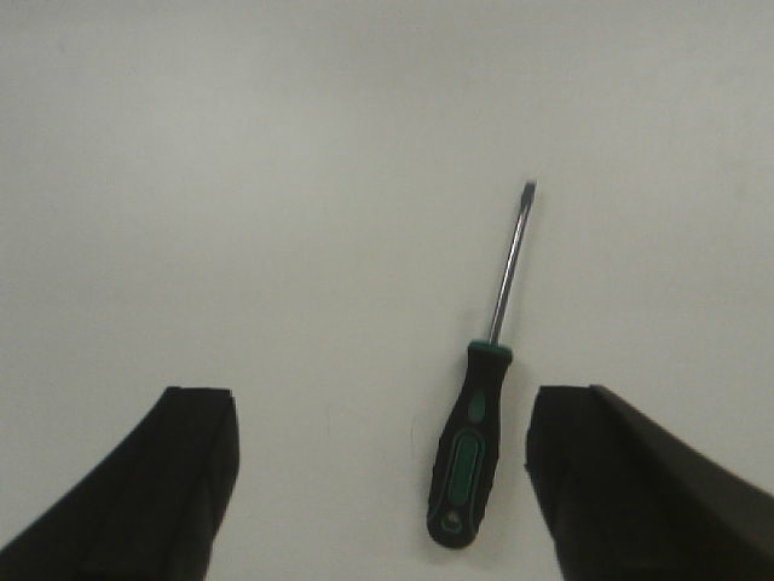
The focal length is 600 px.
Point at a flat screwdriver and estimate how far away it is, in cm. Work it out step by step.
Location: (486, 364)
Edge pixels: (447, 546), (528, 181)
Size in the image = sqrt((528 - 447)**2 + (546 - 181)**2) = 374 px
Real size ~ 21.0 cm
Depth = focal length * real size / size in the image = 600 * 21.0 / 374 = 33.7 cm
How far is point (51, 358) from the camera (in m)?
0.407
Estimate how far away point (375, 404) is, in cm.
35.6
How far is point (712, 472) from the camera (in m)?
0.080
